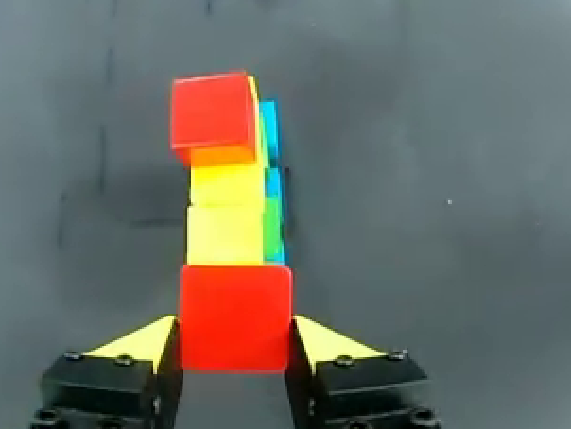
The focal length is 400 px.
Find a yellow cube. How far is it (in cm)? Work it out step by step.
Pixel: (224, 233)
Opposite edges: (188, 235), (263, 235)
Size in the image = 263 - 188 = 75 px
Actual size ≈ 3.2 cm
Distance from the camera = focal length · actual size / size in the image = 400 · 3.2 / 75 = 17.1 cm
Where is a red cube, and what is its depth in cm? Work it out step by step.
Pixel: (216, 104)
Opposite edges: (171, 123), (256, 116)
Size in the image = √((256 - 171)² + (123 - 116)²) = 85 px
Actual size ≈ 3.3 cm
Distance from the camera = focal length · actual size / size in the image = 400 · 3.3 / 85 = 15.5 cm
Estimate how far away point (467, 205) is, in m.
0.237
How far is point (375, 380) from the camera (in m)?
0.076
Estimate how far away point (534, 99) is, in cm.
24.8
